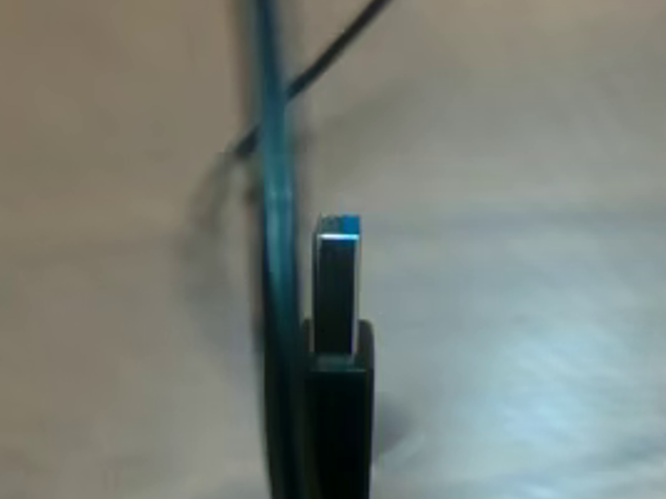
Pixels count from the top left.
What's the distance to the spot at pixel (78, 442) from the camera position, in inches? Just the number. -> 11.6
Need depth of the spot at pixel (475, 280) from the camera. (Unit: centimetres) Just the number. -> 30.1
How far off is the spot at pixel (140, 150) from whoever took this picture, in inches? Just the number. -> 12.8
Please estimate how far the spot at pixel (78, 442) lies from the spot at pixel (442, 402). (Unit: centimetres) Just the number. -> 13.4
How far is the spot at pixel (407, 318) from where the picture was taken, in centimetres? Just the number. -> 29.9
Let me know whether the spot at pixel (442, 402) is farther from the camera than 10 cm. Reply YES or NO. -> YES
